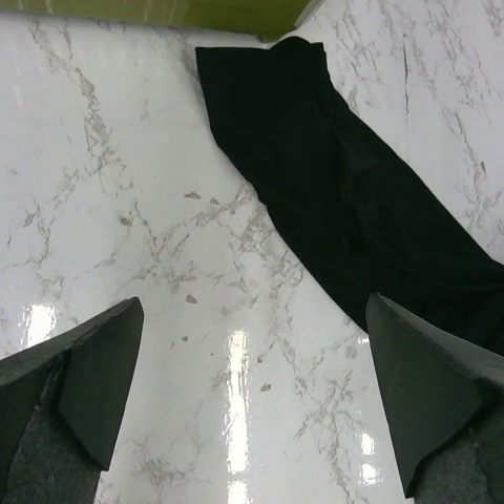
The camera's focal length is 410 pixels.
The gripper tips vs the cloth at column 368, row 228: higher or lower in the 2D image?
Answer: lower
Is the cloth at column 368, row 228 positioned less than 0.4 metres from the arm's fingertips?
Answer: yes
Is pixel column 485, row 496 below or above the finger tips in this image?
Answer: below
